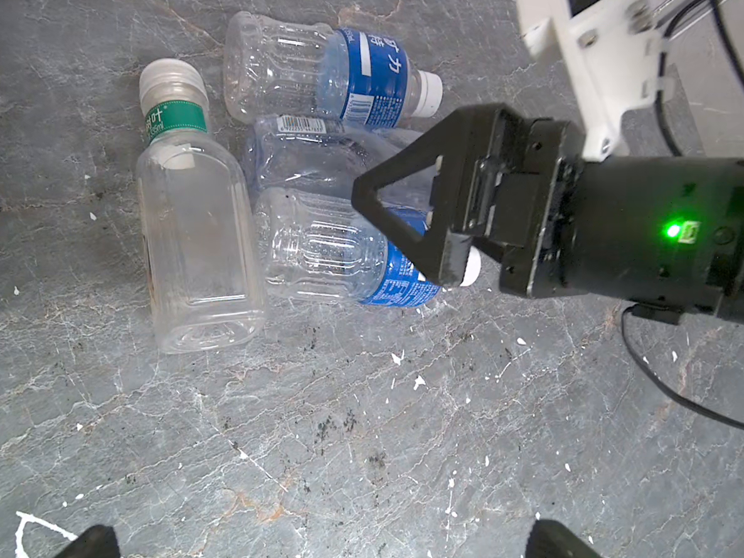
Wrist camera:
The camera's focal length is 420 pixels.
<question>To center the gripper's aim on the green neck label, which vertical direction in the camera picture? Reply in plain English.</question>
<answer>Up, in the image.</answer>
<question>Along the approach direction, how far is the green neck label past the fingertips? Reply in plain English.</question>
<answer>It's 8.2 in.</answer>
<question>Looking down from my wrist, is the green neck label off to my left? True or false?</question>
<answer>True</answer>
